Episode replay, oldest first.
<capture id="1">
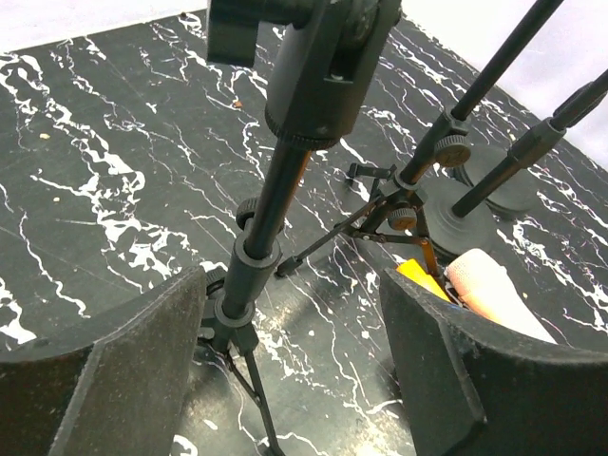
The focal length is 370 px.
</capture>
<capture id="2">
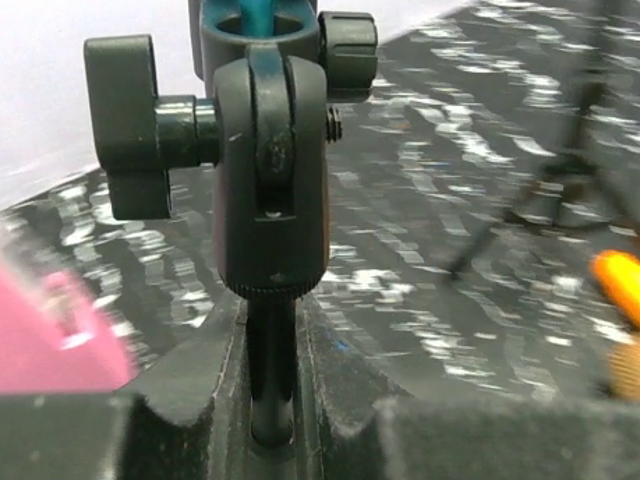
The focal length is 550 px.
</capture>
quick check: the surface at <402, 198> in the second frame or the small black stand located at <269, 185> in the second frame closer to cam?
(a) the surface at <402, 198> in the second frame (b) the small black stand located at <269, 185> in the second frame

(b)

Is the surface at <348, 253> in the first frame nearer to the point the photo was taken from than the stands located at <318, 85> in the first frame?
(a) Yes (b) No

(b)

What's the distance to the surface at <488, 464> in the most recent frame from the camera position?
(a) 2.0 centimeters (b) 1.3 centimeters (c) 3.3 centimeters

(c)

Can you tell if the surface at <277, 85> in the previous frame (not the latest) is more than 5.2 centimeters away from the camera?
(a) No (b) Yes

(b)

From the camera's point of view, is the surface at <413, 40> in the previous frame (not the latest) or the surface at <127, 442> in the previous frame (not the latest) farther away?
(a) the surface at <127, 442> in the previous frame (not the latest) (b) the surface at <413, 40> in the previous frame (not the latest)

(b)

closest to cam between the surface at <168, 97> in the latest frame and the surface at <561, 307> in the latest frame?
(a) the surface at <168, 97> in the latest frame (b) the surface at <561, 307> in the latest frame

(a)

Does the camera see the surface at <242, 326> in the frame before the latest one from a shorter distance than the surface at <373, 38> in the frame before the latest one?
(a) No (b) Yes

(a)

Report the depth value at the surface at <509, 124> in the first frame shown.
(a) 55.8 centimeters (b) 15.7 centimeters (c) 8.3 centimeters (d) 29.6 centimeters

(a)

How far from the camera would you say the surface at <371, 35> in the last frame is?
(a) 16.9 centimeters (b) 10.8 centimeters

(b)

